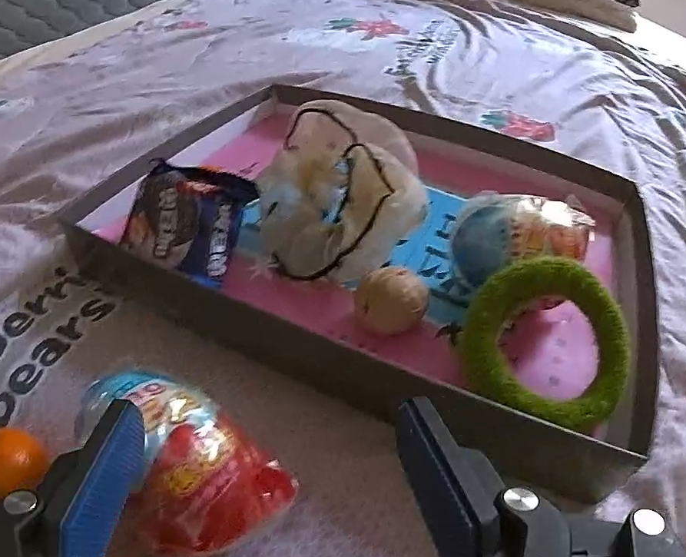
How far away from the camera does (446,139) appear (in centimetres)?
33.9

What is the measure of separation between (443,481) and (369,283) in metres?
0.122

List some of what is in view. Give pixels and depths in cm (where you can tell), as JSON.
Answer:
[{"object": "cookie packet", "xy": [194, 223], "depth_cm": 21.0}, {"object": "tray", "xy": [509, 431], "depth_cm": 15.6}, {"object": "small tan ball", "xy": [390, 300], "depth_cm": 19.7}, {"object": "snack bag", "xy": [194, 477], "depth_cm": 11.6}, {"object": "cloth pouch", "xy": [340, 200], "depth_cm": 23.9}, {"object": "green ring", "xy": [548, 343]}]

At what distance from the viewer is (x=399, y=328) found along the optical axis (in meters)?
0.200

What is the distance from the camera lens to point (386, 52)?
509 millimetres

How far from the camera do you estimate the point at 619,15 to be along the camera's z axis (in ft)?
2.927

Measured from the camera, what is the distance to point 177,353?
0.203m

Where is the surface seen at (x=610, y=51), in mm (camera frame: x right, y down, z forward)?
(453, -366, 621)

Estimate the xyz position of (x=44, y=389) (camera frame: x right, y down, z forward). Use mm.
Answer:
(-133, 51, 178)

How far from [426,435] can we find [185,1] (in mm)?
867

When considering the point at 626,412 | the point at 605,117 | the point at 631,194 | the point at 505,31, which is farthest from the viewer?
the point at 505,31

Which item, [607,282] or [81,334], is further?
[607,282]

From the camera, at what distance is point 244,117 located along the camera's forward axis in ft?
1.169

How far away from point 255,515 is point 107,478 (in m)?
0.057

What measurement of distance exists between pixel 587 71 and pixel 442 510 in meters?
0.626

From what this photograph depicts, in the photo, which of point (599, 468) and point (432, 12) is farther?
point (432, 12)

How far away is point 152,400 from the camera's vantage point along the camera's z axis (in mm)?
128

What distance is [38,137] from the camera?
13.91 inches
